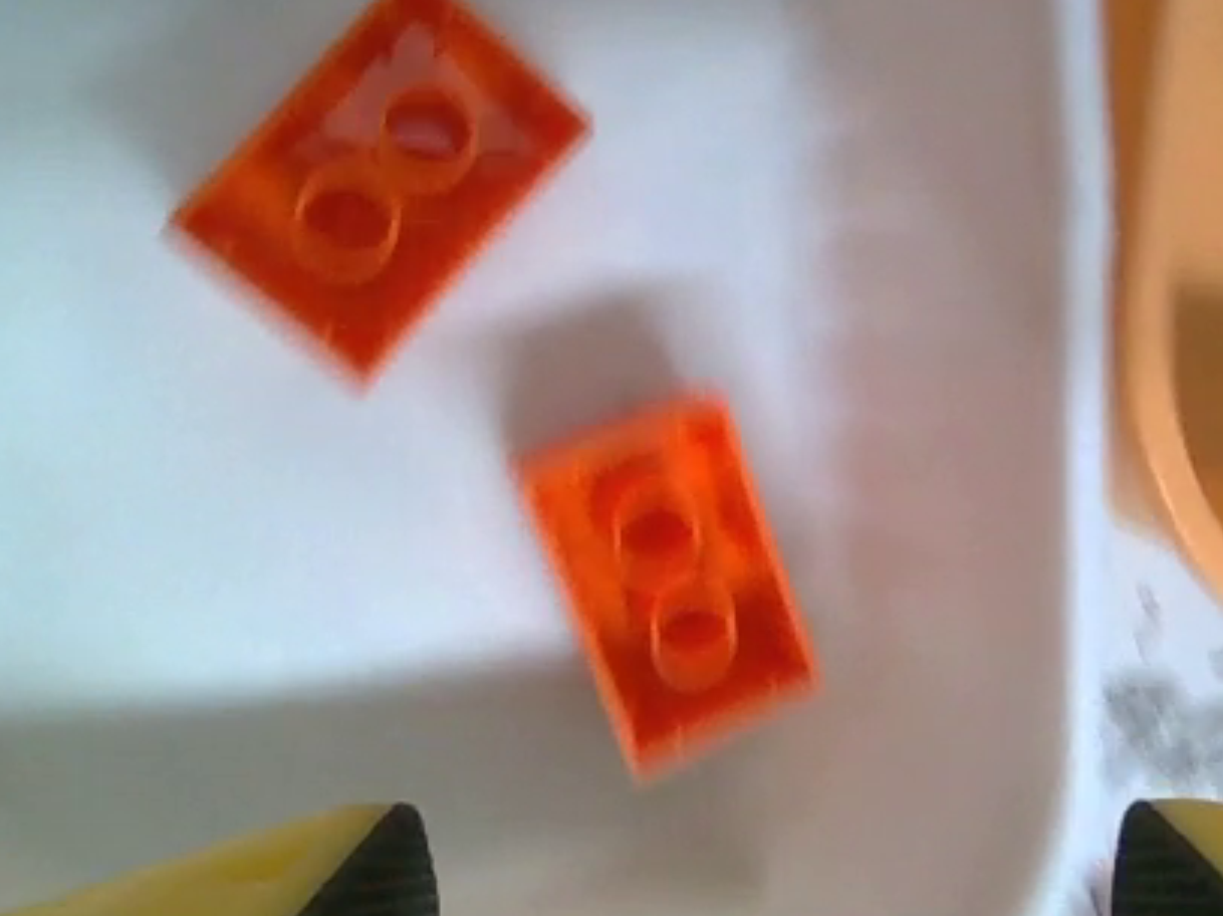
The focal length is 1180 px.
Is the orange brick at 423,131 over 2 inches wide? No.
With the wrist camera held in place, toward which side should the orange brick at 423,131 be moved to centre it horizontally in the image? Right.
